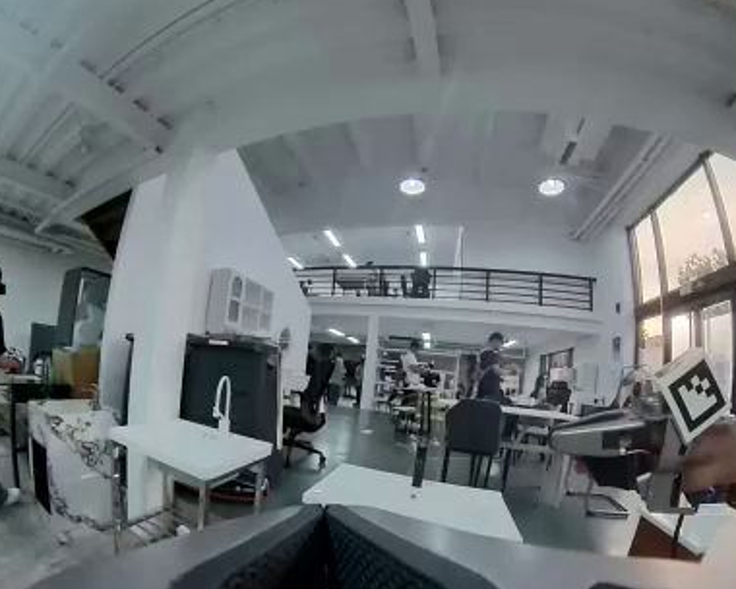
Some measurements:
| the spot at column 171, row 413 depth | 4.6 ft. |
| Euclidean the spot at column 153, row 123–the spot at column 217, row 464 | 7.9 ft. |
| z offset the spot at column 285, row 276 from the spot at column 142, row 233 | 8.8 ft. |
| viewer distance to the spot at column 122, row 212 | 8.7 ft. |
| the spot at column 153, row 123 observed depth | 5.9 ft. |
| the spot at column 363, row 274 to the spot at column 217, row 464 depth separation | 23.0 ft. |
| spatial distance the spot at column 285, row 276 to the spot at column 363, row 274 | 10.8 ft. |
